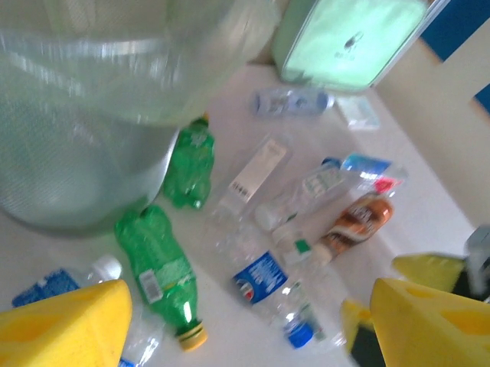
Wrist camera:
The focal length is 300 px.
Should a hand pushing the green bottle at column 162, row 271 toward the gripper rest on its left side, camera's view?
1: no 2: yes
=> 2
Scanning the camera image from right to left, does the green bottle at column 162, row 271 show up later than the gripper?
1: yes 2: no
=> 1
